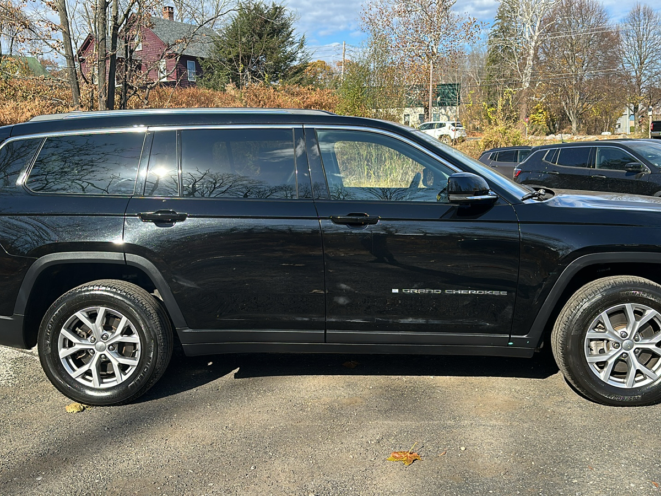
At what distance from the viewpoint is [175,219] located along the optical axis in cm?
387

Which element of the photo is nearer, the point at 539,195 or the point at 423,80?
the point at 539,195

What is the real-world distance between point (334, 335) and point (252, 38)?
101 feet

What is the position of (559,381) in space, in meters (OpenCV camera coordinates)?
(1.63, 0.94, 4.32)

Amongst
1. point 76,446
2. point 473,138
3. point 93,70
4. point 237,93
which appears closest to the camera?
point 76,446

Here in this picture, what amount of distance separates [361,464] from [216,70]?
32.3m

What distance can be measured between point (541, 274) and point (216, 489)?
7.41 ft

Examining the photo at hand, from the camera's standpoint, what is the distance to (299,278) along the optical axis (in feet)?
12.7

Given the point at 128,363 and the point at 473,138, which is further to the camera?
the point at 473,138

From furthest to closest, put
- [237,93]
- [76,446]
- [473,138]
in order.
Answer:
[473,138]
[237,93]
[76,446]

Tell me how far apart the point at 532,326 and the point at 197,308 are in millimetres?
2142

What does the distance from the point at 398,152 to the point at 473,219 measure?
671 millimetres

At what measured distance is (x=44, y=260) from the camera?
12.9 feet

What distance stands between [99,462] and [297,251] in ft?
5.32

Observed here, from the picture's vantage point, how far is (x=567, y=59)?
47874 mm

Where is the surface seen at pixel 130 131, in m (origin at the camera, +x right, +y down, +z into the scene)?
(-1.31, -0.76, 4.04)

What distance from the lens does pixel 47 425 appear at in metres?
3.77

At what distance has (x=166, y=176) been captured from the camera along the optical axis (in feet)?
13.0

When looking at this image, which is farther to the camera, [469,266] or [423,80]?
[423,80]

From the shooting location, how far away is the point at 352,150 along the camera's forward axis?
4.07m

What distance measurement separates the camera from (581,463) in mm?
3208

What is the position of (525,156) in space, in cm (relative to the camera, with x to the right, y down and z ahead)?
(497, -233, 1550)

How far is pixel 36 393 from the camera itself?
4.27 meters
